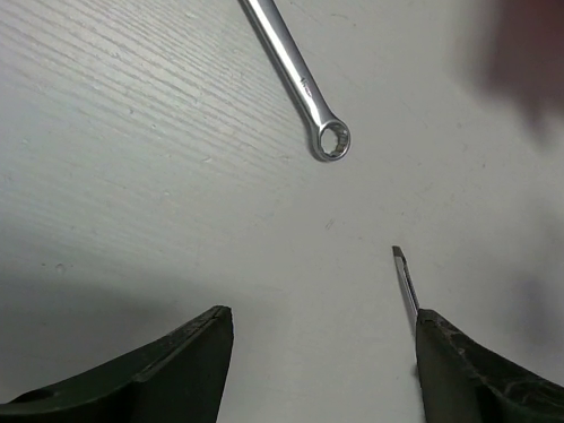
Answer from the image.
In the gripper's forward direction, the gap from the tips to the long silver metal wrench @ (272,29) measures 15.0 cm.
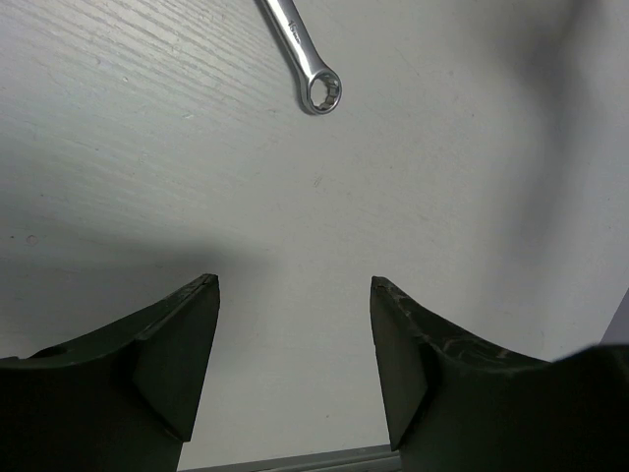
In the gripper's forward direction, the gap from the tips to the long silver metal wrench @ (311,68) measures 10.9 cm.
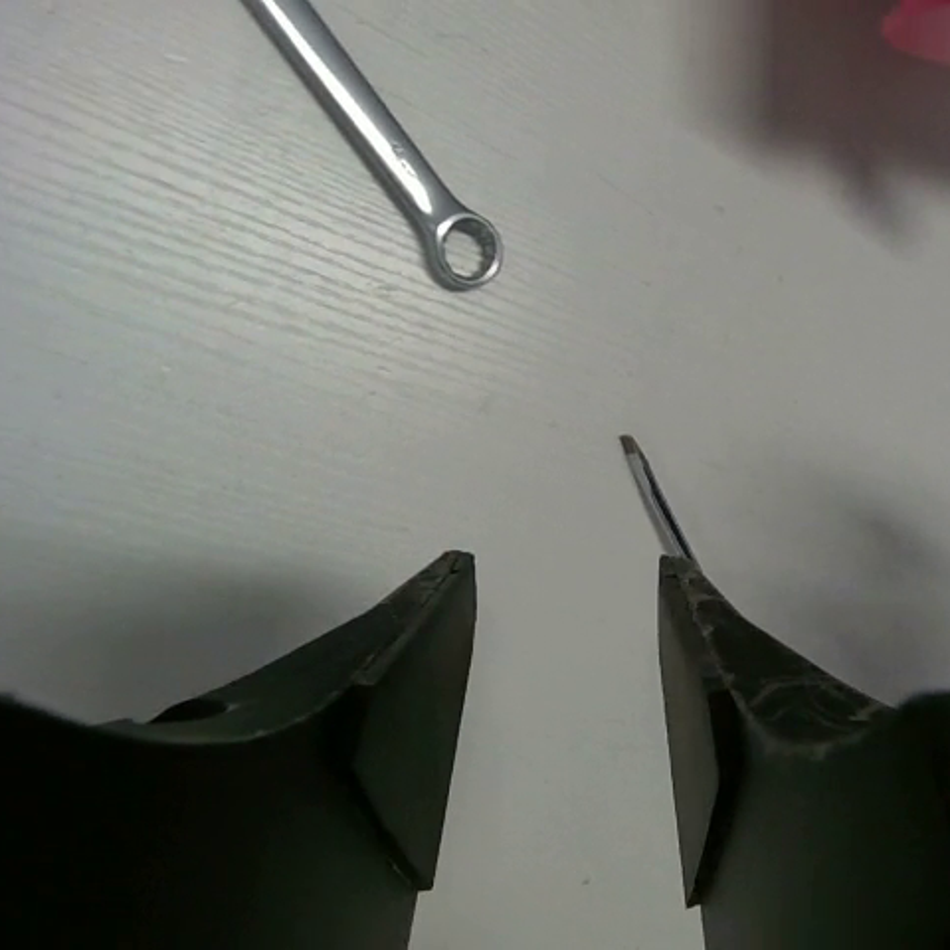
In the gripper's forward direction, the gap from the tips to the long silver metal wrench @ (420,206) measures 13.6 cm.
